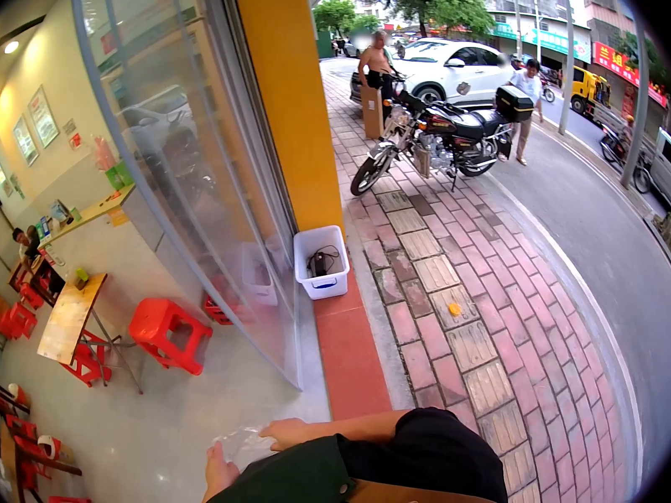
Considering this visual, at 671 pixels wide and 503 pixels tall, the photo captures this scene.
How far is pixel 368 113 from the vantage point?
3.259 meters

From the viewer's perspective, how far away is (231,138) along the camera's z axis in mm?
1040

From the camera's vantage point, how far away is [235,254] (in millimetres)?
1144

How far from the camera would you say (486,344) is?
135.3 centimetres

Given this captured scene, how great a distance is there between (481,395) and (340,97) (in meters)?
6.498

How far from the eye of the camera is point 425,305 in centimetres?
159.4

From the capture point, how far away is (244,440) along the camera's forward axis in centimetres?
48.8

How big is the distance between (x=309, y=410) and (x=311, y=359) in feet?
1.010

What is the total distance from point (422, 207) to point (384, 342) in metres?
1.348

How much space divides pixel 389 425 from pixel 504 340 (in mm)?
1436

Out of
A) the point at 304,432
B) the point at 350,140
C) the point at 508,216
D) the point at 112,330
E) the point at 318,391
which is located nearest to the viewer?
the point at 304,432

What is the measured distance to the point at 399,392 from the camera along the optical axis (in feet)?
4.037

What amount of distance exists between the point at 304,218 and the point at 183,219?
0.879 metres

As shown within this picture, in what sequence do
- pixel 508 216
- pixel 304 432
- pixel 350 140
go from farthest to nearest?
pixel 350 140
pixel 508 216
pixel 304 432

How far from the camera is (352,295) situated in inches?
67.83

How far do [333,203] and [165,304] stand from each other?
4.121 feet

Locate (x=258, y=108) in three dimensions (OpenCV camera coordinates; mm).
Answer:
(-409, -791, 1216)

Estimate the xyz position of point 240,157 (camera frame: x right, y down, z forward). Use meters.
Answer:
(-0.455, -0.461, 1.132)

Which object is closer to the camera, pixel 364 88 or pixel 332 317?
pixel 332 317

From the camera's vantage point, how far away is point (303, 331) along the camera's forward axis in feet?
4.976

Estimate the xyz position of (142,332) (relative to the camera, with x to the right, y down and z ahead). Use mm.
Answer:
(-1095, 465, 1113)

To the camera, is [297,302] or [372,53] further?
[372,53]

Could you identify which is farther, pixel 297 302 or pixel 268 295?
pixel 297 302
